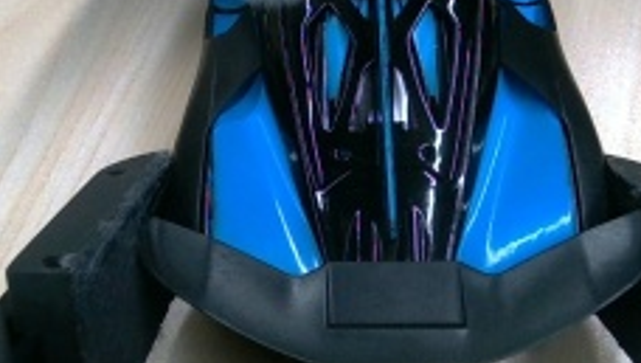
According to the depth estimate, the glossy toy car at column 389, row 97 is 8 cm from the camera.
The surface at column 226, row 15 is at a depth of 9 cm.
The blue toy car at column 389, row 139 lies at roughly 8 cm from the camera.
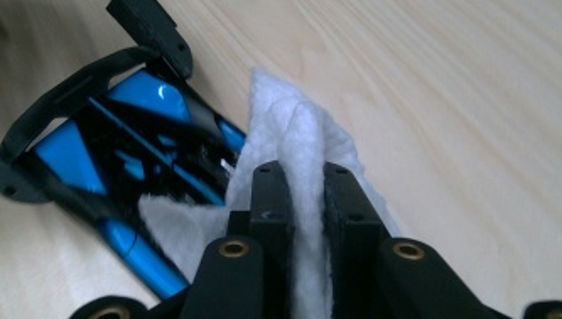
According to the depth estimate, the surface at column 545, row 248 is 15 cm from the camera.
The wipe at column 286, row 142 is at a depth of 9 cm.
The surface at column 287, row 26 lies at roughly 20 cm from the camera.
